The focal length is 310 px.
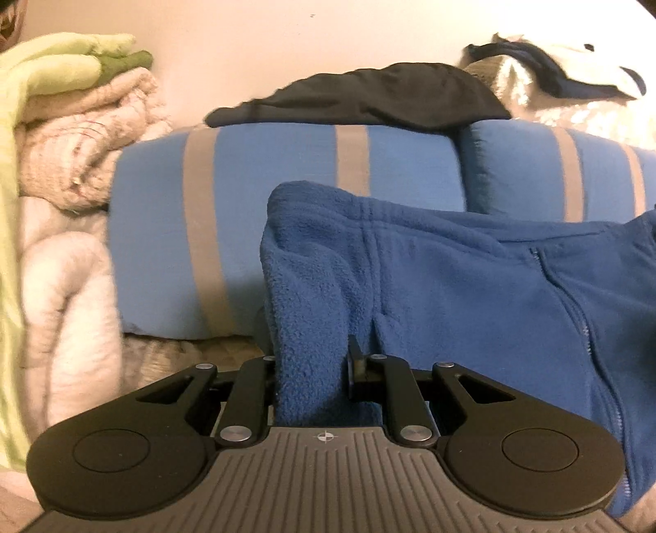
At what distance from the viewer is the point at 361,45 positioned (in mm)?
510

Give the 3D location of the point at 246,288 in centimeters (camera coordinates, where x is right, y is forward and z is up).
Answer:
(-10.5, 39.0, -1.8)

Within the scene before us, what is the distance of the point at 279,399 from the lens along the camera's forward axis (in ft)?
0.302

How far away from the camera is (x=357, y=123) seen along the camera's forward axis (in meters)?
0.366

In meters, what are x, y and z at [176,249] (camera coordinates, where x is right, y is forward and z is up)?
(-0.196, 0.367, 0.033)

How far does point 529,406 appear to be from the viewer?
2.42 inches

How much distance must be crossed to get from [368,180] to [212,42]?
0.535m

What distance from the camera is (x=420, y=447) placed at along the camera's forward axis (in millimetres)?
56

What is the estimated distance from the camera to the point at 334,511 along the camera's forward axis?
40mm

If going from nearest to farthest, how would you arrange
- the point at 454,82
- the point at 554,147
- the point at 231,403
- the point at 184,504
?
1. the point at 184,504
2. the point at 231,403
3. the point at 554,147
4. the point at 454,82

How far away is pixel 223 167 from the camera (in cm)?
35.2

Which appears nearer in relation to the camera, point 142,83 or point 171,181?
point 171,181

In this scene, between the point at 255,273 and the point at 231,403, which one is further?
the point at 255,273

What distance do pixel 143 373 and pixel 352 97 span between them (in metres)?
0.500

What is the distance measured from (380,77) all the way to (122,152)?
0.422 metres

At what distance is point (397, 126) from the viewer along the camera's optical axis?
1.224 ft

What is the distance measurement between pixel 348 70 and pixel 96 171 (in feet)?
1.712

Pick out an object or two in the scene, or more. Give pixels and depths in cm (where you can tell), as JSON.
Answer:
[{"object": "blue fleece jacket", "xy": [471, 278]}, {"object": "black garment", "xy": [369, 94], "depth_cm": 37.5}]
